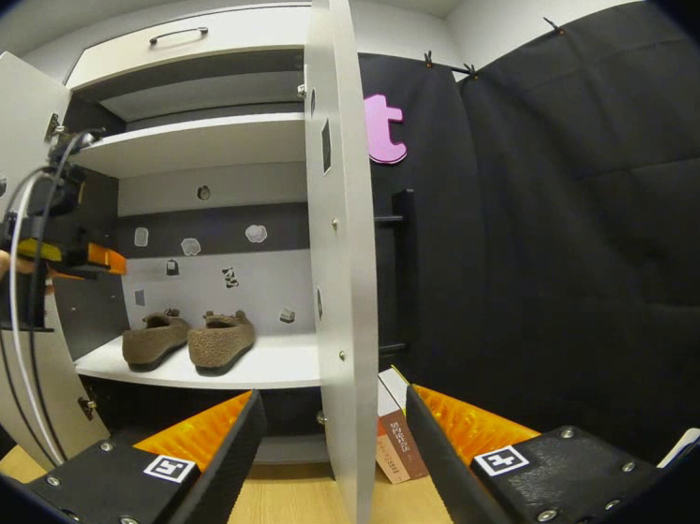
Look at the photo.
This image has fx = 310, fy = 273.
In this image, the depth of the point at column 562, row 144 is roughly 688 mm.
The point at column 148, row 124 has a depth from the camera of 600 mm.
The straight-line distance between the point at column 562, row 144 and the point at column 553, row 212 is 252 mm.
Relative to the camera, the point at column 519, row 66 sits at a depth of 747 mm.
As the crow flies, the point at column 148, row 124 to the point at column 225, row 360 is 723 mm.
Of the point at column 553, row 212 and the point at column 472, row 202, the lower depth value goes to the point at column 553, row 212.
